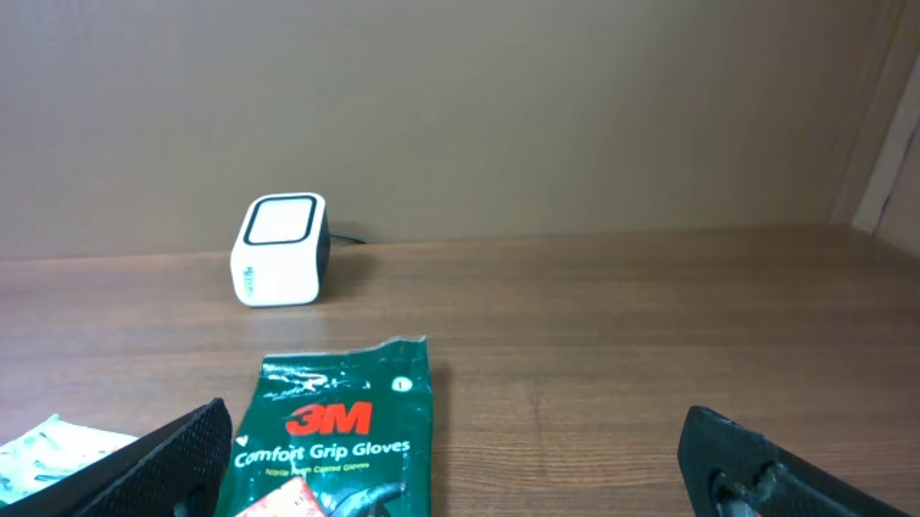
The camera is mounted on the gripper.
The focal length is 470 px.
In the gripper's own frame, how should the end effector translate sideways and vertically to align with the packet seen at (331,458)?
left: 3.1 inches, down: 6.5 inches
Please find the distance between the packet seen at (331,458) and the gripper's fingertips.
about 9.1 inches
